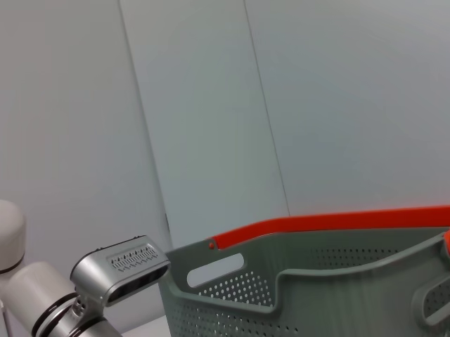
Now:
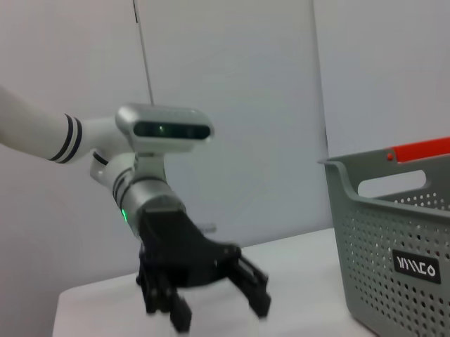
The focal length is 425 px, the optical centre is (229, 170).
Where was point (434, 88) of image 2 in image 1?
[244, 180]
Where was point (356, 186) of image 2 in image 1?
[185, 277]
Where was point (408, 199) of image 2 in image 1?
[231, 280]
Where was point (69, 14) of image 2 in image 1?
out of view
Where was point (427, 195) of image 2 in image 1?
[246, 274]
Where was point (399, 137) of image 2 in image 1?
[224, 221]
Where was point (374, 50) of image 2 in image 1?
[196, 148]
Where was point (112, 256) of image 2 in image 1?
out of view
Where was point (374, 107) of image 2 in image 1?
[202, 196]
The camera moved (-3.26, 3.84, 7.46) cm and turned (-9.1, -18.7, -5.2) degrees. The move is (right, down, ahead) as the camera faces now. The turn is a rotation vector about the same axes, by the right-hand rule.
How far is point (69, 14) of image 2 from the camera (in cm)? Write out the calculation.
Match in image 1: out of view, so can't triangulate
Depth: about 79.1 cm
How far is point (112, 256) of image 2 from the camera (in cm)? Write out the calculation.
Match in image 1: out of view, so can't triangulate
Depth: about 85.5 cm
